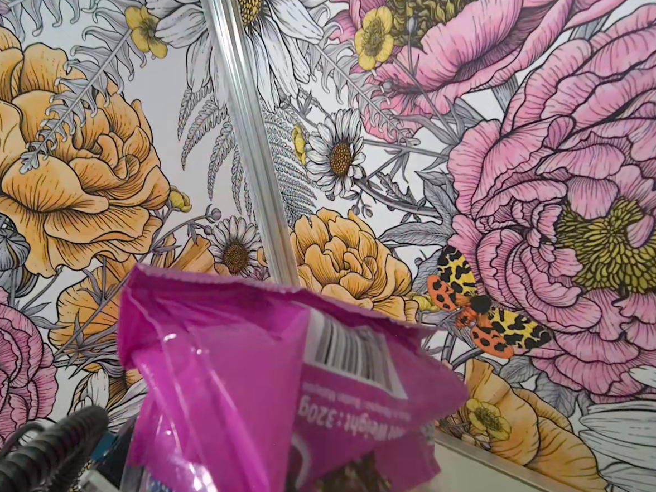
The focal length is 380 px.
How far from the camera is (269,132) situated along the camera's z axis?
0.680 metres

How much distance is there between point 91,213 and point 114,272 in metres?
0.086

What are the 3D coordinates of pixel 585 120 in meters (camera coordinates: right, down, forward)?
(0.234, -0.107, 0.411)

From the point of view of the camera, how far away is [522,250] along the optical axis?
18.83 inches

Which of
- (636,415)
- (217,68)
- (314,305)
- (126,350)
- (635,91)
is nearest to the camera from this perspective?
(126,350)

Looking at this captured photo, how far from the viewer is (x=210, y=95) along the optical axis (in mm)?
627

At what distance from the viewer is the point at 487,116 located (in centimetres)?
46.0

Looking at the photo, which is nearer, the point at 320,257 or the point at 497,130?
the point at 497,130

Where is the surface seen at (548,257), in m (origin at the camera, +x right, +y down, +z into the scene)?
(0.237, 0.016, 0.464)

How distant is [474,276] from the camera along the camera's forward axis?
1.723ft

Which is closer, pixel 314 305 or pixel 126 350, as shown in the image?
pixel 126 350

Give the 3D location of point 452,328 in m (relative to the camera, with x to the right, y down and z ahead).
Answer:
(0.172, 0.115, 0.571)

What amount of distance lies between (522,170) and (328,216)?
0.290 metres

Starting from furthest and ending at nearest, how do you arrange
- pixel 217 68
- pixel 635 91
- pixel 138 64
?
pixel 217 68 → pixel 138 64 → pixel 635 91

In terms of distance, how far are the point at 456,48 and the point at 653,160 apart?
207 millimetres

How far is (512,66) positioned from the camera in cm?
43.3

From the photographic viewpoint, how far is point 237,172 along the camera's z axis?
2.208 feet

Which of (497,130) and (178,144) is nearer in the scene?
(497,130)

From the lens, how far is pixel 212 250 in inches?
25.18

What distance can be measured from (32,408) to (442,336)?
0.588 metres

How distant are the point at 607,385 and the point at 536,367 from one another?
0.067 metres

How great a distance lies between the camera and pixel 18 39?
0.422 m

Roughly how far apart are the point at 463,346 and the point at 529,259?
0.155 metres
